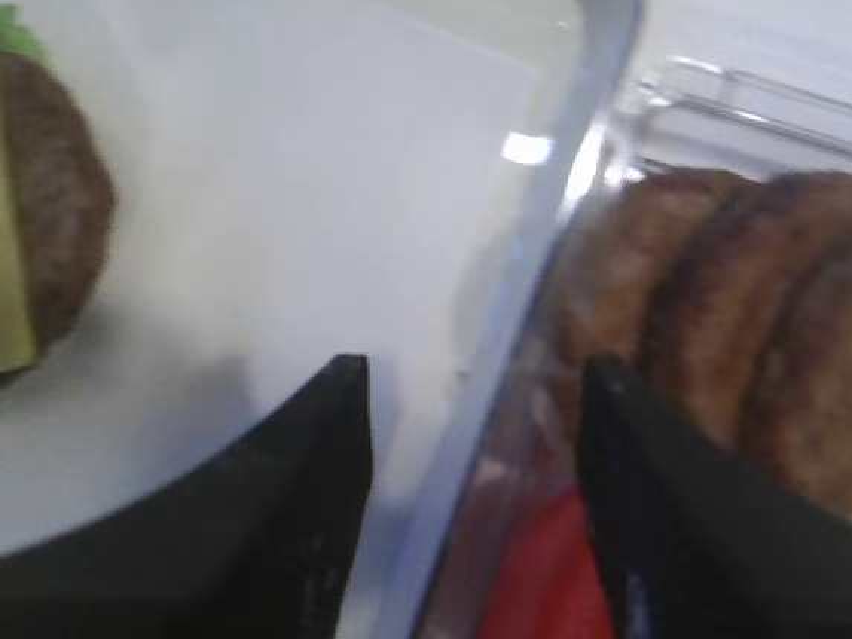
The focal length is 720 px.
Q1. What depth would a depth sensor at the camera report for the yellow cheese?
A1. 17.5 centimeters

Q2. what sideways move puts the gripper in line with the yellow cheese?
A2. left 10.9 centimeters

